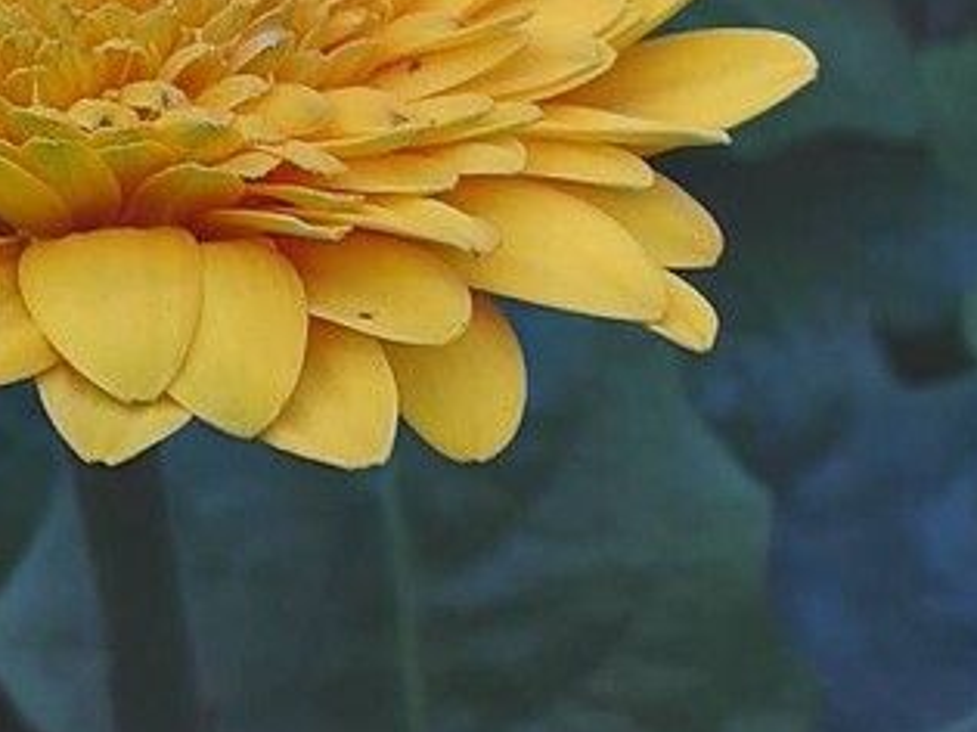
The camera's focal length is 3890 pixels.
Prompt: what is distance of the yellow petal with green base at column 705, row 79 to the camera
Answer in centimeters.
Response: 26.4

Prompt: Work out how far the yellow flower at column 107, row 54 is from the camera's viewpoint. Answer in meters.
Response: 0.259

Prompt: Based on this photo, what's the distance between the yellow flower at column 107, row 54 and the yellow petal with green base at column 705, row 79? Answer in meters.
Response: 0.041

